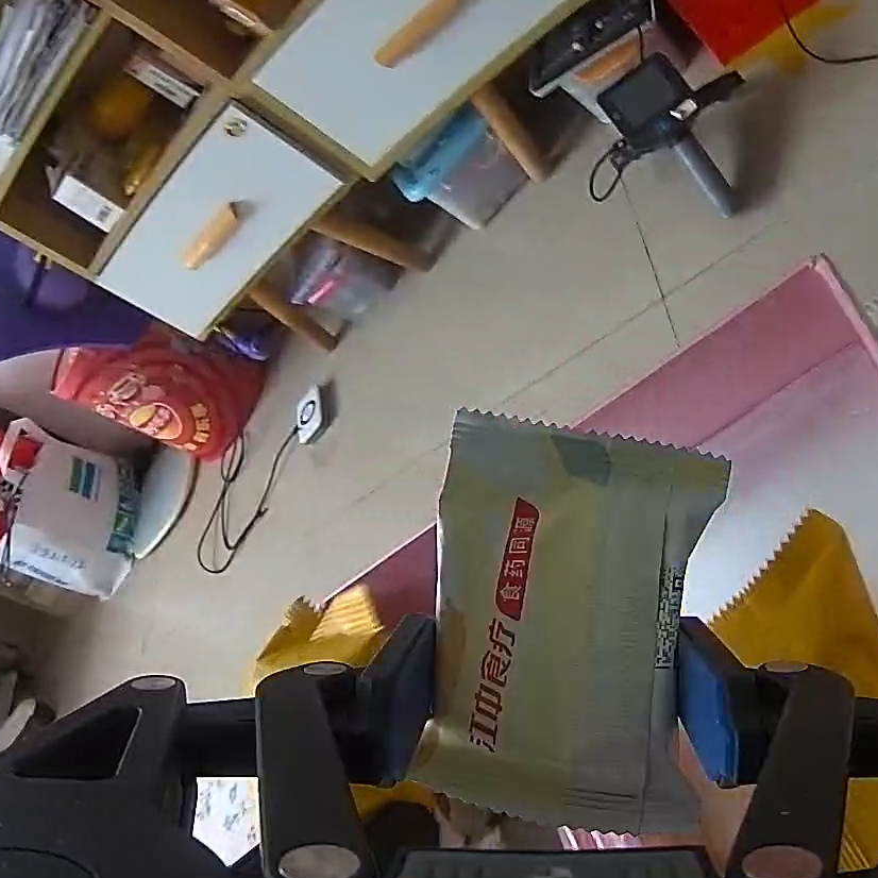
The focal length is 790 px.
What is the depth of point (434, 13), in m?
0.78
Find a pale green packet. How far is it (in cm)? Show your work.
Position in the image: (564, 609)
Edge pixels: (545, 824), (595, 434)
Apparent span = √((595 − 545)² + (824 − 434)²) = 393 px
Physical span ≈ 6.8 cm
Distance = focal length × physical span ÷ apparent span = 790 × 6.8 ÷ 393 = 13.7 cm
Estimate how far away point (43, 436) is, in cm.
140.1
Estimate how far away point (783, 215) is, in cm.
74.6
